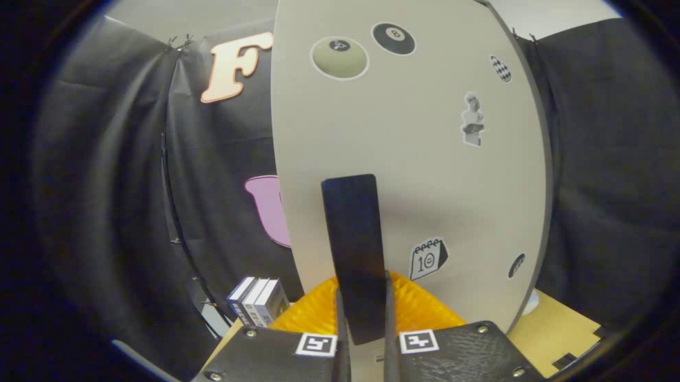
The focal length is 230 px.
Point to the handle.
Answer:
(354,253)

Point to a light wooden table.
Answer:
[563,335]

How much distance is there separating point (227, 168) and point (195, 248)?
0.378 metres

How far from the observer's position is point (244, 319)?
0.477 metres

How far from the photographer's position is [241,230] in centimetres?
72.6

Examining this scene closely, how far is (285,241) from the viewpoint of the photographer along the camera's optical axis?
0.727 metres

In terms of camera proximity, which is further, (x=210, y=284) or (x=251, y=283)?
(x=210, y=284)

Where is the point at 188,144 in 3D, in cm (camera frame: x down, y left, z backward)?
(-19.2, 57.5, -69.4)

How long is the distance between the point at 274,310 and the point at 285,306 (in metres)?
0.089

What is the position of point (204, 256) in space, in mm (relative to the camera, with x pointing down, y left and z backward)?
(285, 527, -723)

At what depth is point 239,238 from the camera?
729mm

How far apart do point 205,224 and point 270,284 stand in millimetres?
363

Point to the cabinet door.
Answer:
[404,156]

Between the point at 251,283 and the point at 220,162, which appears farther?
the point at 220,162

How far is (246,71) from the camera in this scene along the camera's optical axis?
66.0cm

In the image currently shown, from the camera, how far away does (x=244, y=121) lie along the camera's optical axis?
0.685 m

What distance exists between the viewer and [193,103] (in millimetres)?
677

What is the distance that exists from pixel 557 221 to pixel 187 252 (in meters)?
1.703

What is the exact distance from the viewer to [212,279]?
2.401ft
